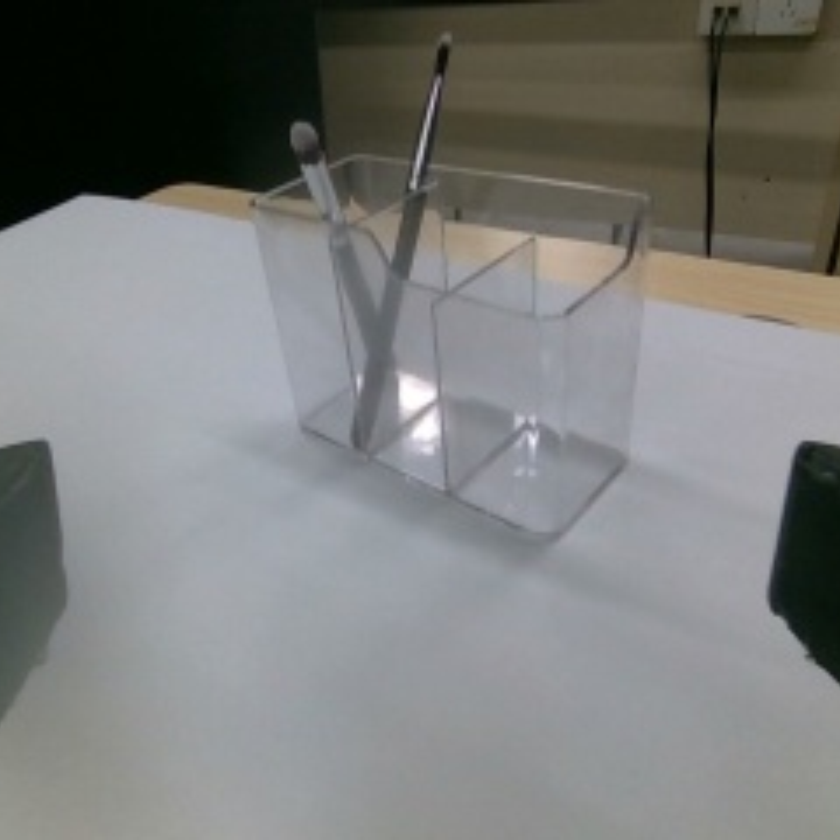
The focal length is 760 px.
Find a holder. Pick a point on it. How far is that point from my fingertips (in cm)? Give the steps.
Where the fingertips would meet: at (408, 462), depth ~ 11.2 cm
Holder: at (460, 302), depth ~ 22.5 cm
Forward = object depth - fingertip depth = 22.5 - 11.2 = 11.3 cm
Right of the fingertips ~ 2.4 cm
Down from the fingertips ~ -4.0 cm
Total distance = sqrt(forward**2 + right**2 + down**2) = sqrt(11.3**2 + 2.4**2 + (-4.0)**2) = 12.2 cm
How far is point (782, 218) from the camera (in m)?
1.292
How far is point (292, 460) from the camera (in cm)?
31.1
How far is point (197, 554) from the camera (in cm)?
27.3
